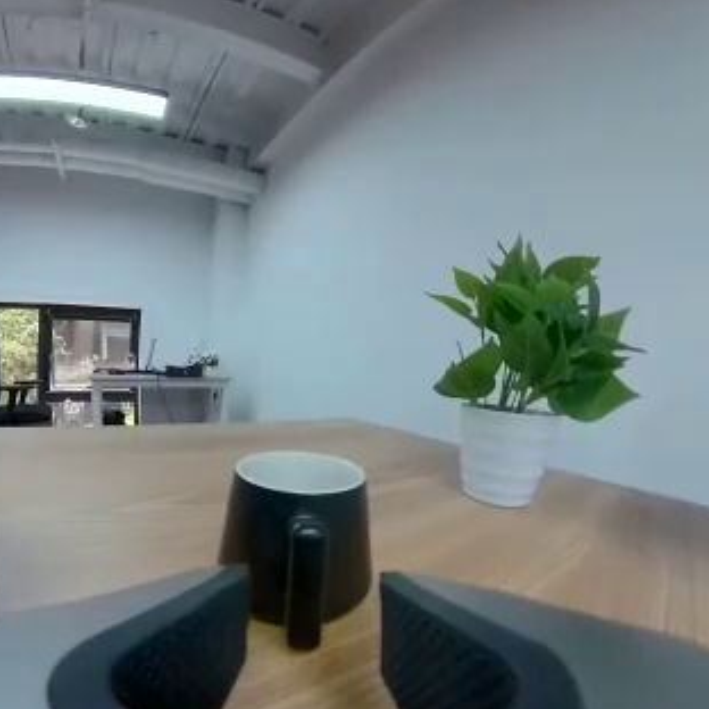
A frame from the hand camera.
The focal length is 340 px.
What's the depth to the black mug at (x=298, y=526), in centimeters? About 12.8 cm
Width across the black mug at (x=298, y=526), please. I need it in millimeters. About 75 mm
